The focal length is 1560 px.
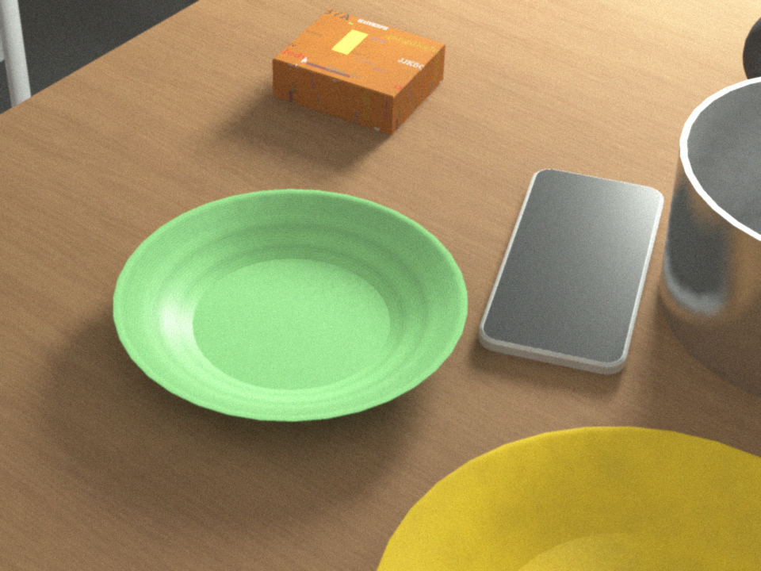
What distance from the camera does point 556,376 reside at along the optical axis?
0.798 meters

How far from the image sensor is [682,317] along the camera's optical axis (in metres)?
0.810

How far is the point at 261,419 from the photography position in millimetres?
768

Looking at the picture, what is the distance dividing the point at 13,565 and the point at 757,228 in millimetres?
455

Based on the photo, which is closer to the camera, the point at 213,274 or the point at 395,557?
the point at 395,557

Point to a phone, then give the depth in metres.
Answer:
[574, 272], 0.849 metres

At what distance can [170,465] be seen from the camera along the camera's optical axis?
0.743m

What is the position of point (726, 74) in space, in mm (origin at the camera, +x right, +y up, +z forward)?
(227, 138, 1021)

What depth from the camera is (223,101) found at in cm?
98.1

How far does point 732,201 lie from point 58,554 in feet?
1.405

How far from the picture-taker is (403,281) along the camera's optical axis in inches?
32.93

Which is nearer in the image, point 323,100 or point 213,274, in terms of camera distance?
point 213,274

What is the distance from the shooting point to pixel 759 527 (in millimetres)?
709

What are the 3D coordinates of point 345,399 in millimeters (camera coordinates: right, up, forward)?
(-17, -56, 760)

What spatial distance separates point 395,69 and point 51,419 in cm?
32.9

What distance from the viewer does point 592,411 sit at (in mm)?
779

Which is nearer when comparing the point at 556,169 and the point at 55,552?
the point at 55,552

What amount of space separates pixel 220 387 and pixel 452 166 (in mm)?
238

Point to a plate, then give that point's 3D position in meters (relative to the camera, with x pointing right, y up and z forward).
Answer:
(290,304), at (-0.048, -0.010, 0.828)
